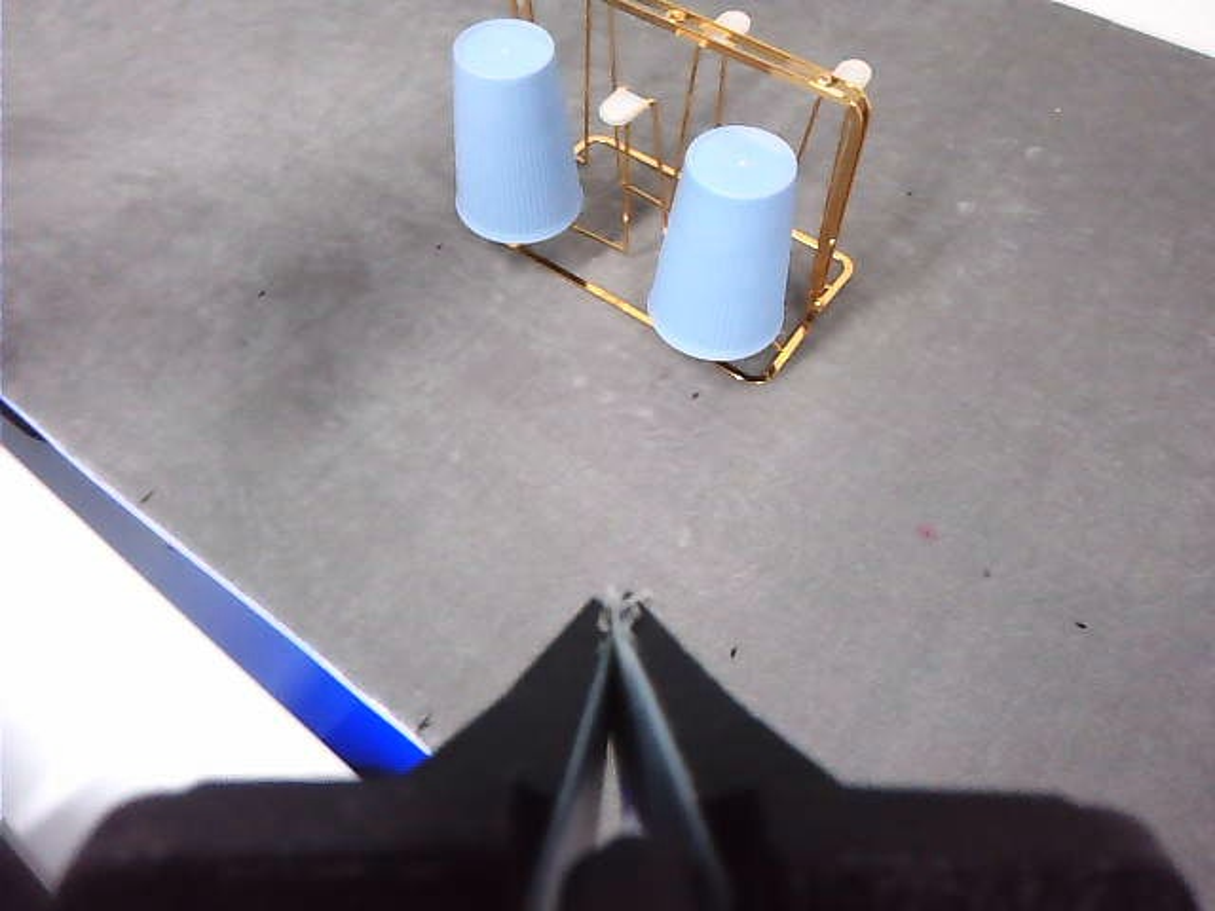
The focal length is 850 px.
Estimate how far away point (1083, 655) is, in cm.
44.7
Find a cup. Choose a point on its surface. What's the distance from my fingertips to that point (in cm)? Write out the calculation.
Where the fingertips would meet: at (622, 617), depth ≈ 13.4 cm
Cup: at (517, 171), depth ≈ 49.1 cm
Forward = object depth - fingertip depth = 49.1 - 13.4 = 35.7 cm
Right of the fingertips ≈ -6.0 cm
Down from the fingertips ≈ -18.7 cm
Straight-line distance = sqrt(forward^2 + right^2 + down^2) = sqrt(35.7^2 + (-6.0)^2 + (-18.7)^2) = 40.7 cm
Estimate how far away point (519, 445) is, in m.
0.513
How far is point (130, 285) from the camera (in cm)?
57.2
